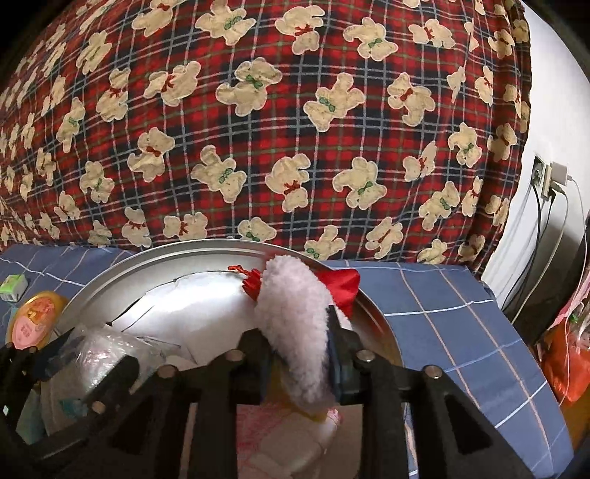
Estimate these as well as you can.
> From the camera's point of view, how much farther is the red tassel @ <253, 282> than the spot at <140, 414>? [inches]
7.2 inches
> What is the distance between the spot at <483, 206> and the red tassel @ <253, 282>, measured point to point? [inches]
16.2 inches
> Which one is closer to the lens, the spot at <483, 206> or the spot at <441, 149>, in this image?
the spot at <441, 149>
> Guess how far the spot at <318, 344> is from the lens. [inches]
3.3 inches
> How far into the scene is the spot at <371, 194>, counting from the camera? [inches]
11.6 inches
> Find the depth of the spot at <159, 224>. [inches]
11.4 inches
> What's the z-distance of the spot at <211, 397> from the camera? [inches]
2.1 inches
